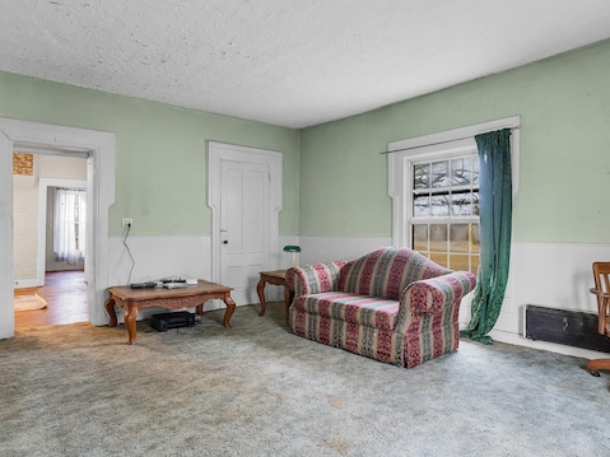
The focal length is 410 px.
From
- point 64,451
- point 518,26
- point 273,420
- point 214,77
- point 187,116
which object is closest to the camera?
point 64,451

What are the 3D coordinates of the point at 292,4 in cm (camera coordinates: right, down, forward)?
(-9, -149, 279)

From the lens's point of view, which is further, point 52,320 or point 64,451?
point 52,320

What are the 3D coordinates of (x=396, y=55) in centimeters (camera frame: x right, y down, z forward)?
(77, -147, 359)

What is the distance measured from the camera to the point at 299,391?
2660 mm

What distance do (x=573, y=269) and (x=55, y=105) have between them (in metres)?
5.10

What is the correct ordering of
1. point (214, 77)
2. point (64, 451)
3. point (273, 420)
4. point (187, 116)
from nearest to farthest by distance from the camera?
point (64, 451)
point (273, 420)
point (214, 77)
point (187, 116)

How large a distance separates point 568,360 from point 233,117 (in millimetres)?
4526

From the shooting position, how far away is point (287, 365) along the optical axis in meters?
3.16

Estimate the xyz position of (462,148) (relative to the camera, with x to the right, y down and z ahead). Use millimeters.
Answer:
(1606, -814, 4298)

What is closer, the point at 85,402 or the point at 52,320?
the point at 85,402

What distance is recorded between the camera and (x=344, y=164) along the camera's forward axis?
5.52 m

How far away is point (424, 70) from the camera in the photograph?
3925 mm

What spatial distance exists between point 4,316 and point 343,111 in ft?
14.2

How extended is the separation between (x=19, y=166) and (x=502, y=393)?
8.10m

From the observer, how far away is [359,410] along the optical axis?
2.39 meters

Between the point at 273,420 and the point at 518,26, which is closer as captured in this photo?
the point at 273,420

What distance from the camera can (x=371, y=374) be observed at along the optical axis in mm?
2990

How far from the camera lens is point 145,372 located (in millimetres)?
2976

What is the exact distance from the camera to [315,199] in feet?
19.5

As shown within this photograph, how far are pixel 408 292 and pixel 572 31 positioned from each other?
232cm

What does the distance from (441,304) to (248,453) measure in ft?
6.13

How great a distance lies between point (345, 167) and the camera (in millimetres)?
5499
